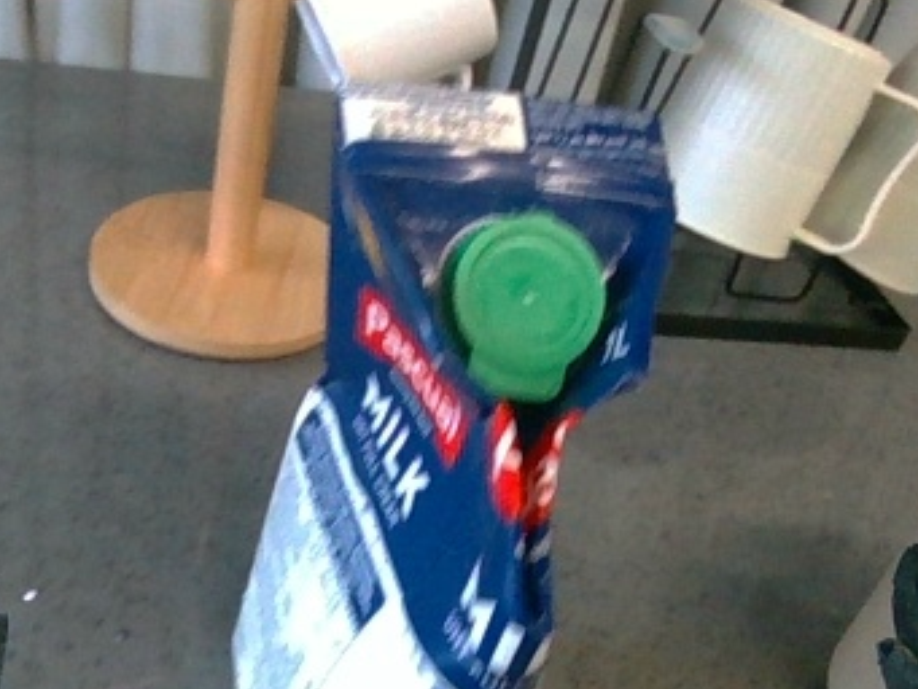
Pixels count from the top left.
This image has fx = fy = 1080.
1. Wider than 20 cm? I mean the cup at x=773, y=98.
No.
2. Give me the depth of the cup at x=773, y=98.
44.7 cm.
